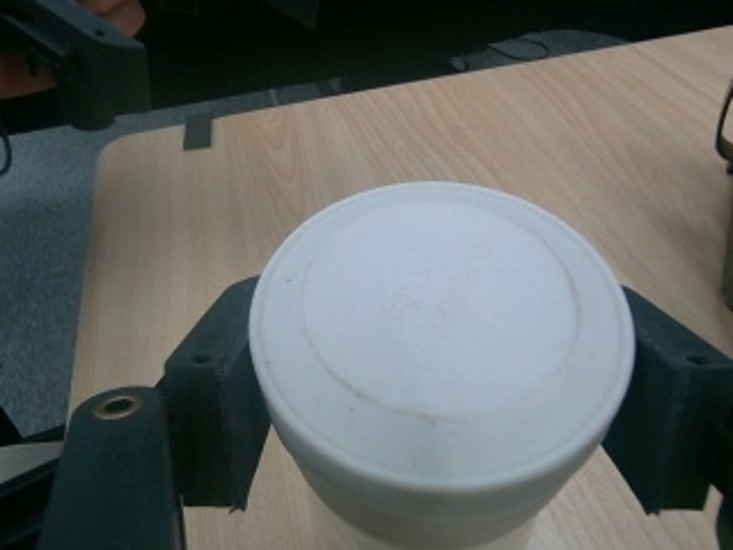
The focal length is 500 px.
The actual distance between the white lid seen at (440, 319) and the surface at (436, 221) is close to 2.1 centimeters.
Between the surface at (264, 250) and the surface at (326, 228), the distance is 21.5 centimeters.
The white lid seen at (440, 319) has a depth from the camera of 7.4 centimeters.
Relative to the camera, the surface at (264, 250) sits at a depth of 29.6 centimeters.
Going straight from the surface at (264, 195) to the surface at (509, 186) covers 16.0 centimeters.
Checking the surface at (264, 195) against the surface at (326, 228), the one with less depth is the surface at (326, 228).
Seen from the camera, the surface at (436, 221) lies at a depth of 8.8 centimeters.
The surface at (287, 136) sits 37.8 centimeters from the camera.
